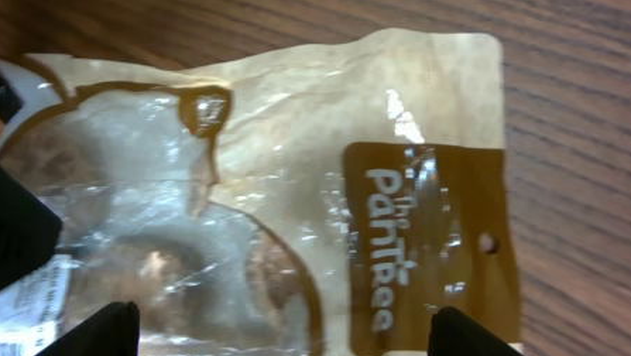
point <511, 252> range from camera: 17.1 cm
point <205, 208> distance to camera: 17.9 cm
direct distance point <513, 290>–point <232, 134>: 12.0 cm
point <27, 92> observed depth: 16.6 cm
point <27, 92>–point <455, 290> distance: 17.6 cm
distance camera to point <232, 134>: 18.1 cm
sensor-to-point <513, 290> distance: 17.1 cm
lens-to-point <174, 33> distance: 18.8 cm
